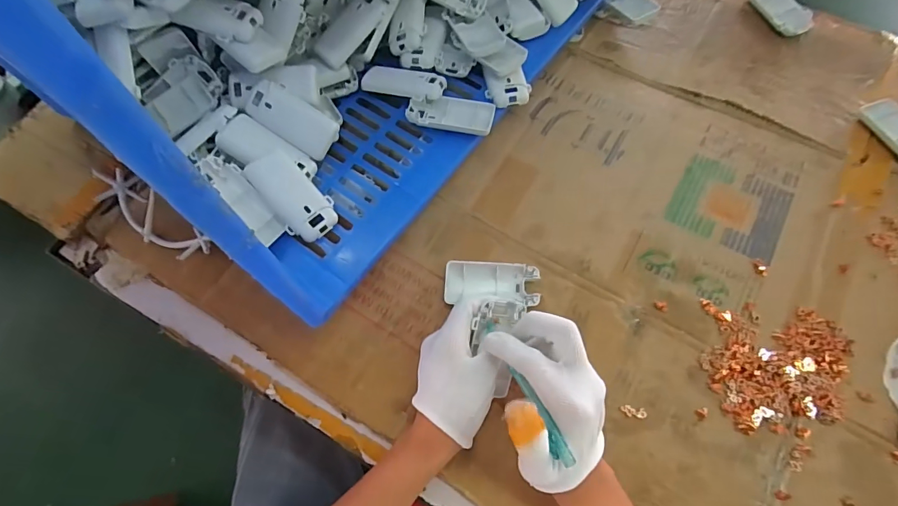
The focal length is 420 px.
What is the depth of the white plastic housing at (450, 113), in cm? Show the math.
Edge pixels: (408, 107), (493, 121)
Real size ≈ 9.7 cm
Size in pixels = √((493 - 408)² + (121 - 107)²) = 86 px
Distance from the camera = focal length · real size / size in pixels = 420 · 9.7 / 86 = 47.4 cm
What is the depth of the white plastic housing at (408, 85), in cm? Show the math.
Edge pixels: (362, 77), (445, 89)
Real size ≈ 9.7 cm
Size in pixels = √((445 - 362)² + (89 - 77)²) = 84 px
Distance from the camera = focal length · real size / size in pixels = 420 · 9.7 / 84 = 48.5 cm
